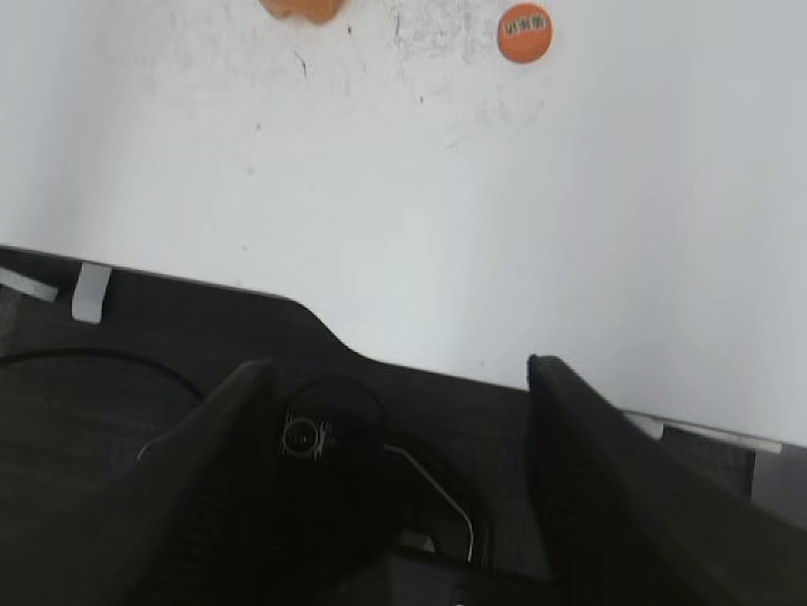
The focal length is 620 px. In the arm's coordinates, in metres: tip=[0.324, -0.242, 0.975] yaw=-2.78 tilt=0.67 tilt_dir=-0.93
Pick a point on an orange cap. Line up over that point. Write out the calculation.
Orange cap: at (525, 25)
Where the gripper would land: (476, 410)
Gap right in the picture ~ 0.033 m
Gap up in the picture ~ 0.200 m
Picture right, in the arm's axes = (cos(yaw), sin(yaw)) = (cos(-2.78), sin(-2.78)) = (-0.935, -0.354)
Picture up, in the arm's axes = (-sin(yaw), cos(yaw)) = (0.354, -0.935)
Move = gap right * picture right + gap up * picture up = 0.033 * (-0.935, -0.354) + 0.200 * (0.354, -0.935) = (0.040, -0.199) m
Goal = tip + move = (0.324, -0.242) + (0.040, -0.199) = (0.364, -0.441) m
Distance to move = sqrt(0.040**2 + (-0.199)**2) = 0.203 m
Already lined up (within 0.02 m)? 0.203 >= 0.02, so no
